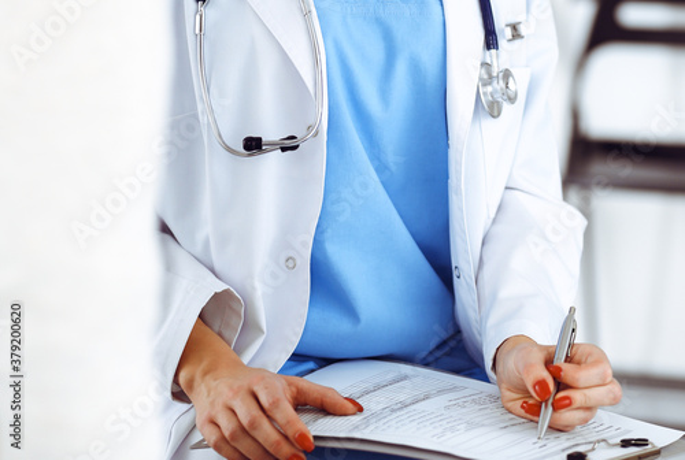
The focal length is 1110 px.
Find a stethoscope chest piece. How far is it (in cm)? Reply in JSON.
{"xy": [496, 88], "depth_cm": 125.8}
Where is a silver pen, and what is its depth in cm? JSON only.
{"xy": [558, 359], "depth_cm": 107.0}
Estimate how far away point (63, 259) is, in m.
1.078
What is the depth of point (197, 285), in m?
1.168
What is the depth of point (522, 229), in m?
1.294
